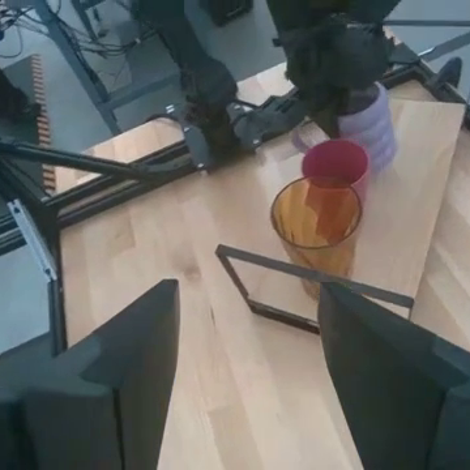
> How far is the red cup beyond where the jaws currently end, along the gripper axis?
41.7 centimetres.
> Suppose you drive the end effector forward by 20 centimetres. Would you still come up short of the tall amber translucent tumbler?
Yes.
> Measure the sideways offset of the red cup from the jaws.
13.6 centimetres to the right.
